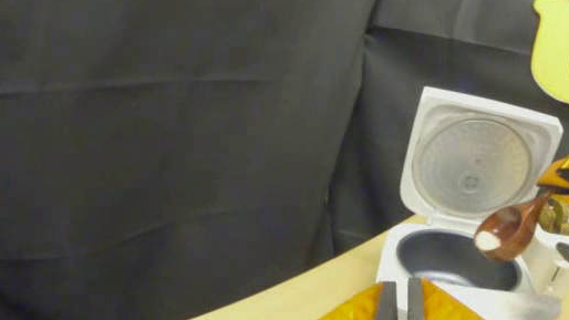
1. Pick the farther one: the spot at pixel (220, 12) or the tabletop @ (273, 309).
The spot at pixel (220, 12).
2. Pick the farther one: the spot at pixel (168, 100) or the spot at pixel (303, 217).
The spot at pixel (303, 217).
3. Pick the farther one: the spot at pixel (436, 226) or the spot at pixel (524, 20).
The spot at pixel (524, 20).
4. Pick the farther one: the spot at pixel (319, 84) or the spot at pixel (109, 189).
The spot at pixel (319, 84).
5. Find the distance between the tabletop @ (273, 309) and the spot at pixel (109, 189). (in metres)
0.466 m.
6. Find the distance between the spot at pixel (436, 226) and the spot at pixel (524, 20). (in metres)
0.740 m.
